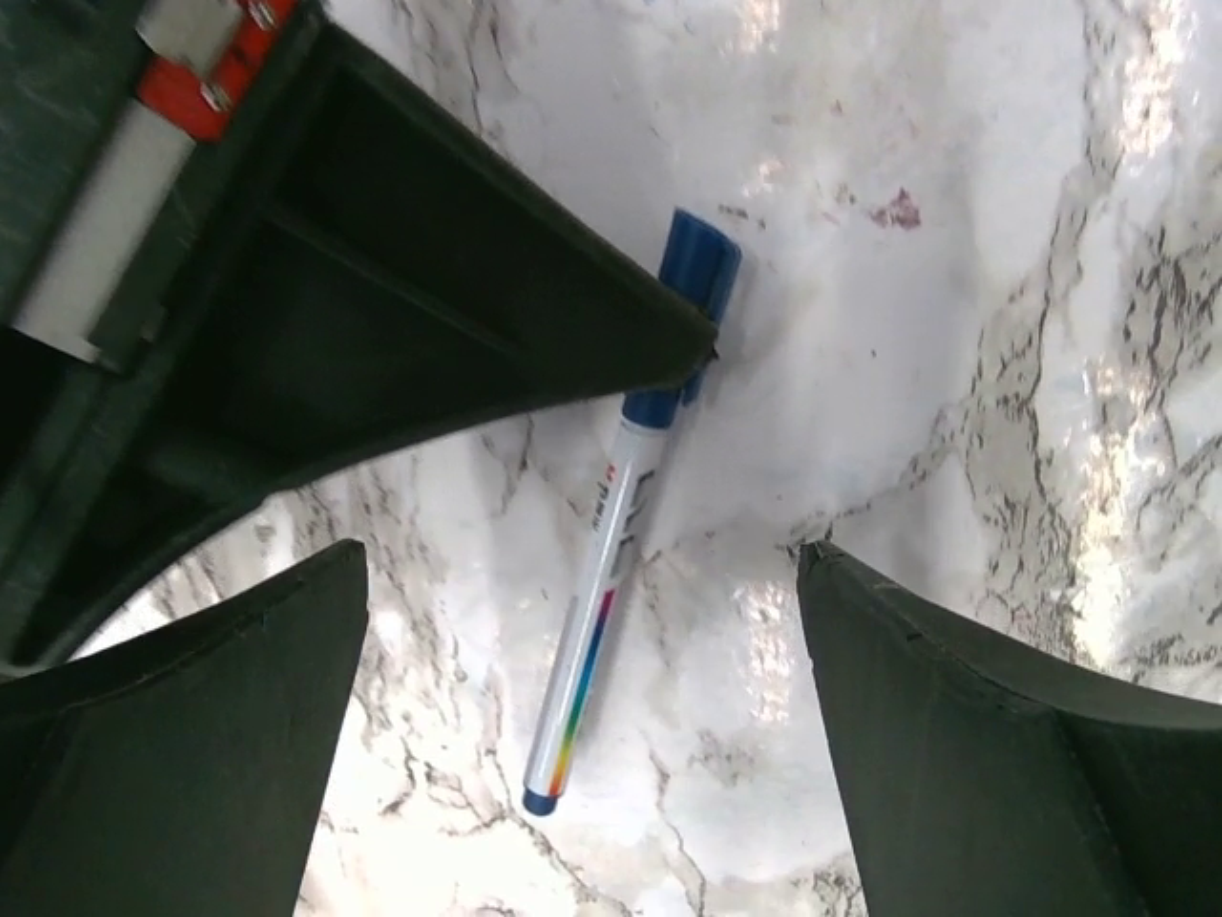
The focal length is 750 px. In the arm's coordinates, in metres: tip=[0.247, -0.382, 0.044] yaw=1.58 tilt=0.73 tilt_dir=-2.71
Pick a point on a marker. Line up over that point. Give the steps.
Marker: at (602, 610)
Going straight down, the gripper lands at: (624, 527)
Gap right in the picture ≈ -0.006 m
Gap up in the picture ≈ -0.022 m
Picture right, in the arm's axes = (cos(yaw), sin(yaw)) = (cos(1.58), sin(1.58)) = (-0.009, 1.000)
Picture up, in the arm's axes = (-sin(yaw), cos(yaw)) = (-1.000, -0.009)
Move = gap right × picture right + gap up × picture up = -0.006 × (-0.009, 1.000) + (-0.022) × (-1.000, -0.009) = (0.022, -0.006) m
Goal = tip + move = (0.247, -0.382) + (0.022, -0.006) = (0.269, -0.388) m
Length of the move = √(0.022² + (-0.006)²) = 0.023 m
Lined up already (within 0.02 m)? 0.023 ≥ 0.02, so no
